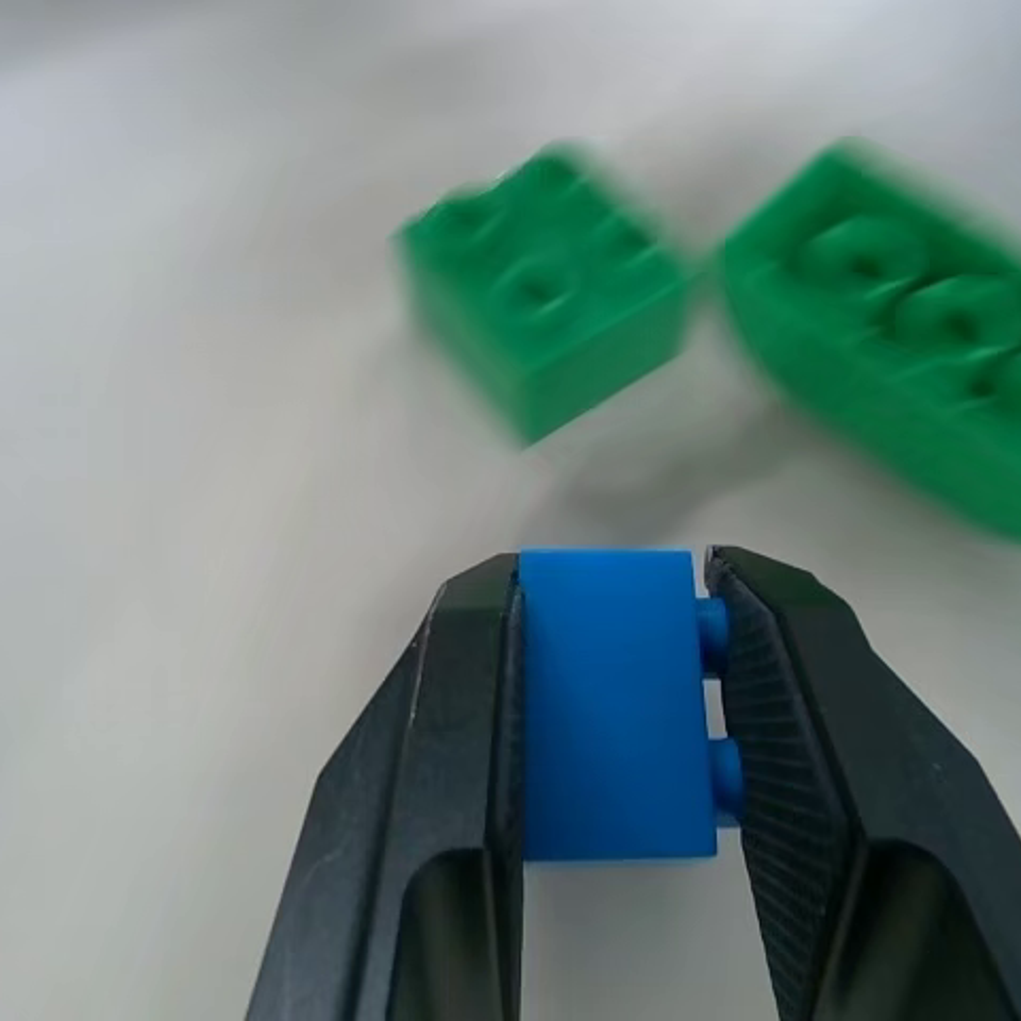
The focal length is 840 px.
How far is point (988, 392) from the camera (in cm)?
10.5
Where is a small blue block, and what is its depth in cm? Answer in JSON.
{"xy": [617, 734], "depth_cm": 8.5}
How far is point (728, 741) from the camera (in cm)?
8.8
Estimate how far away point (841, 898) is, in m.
0.061
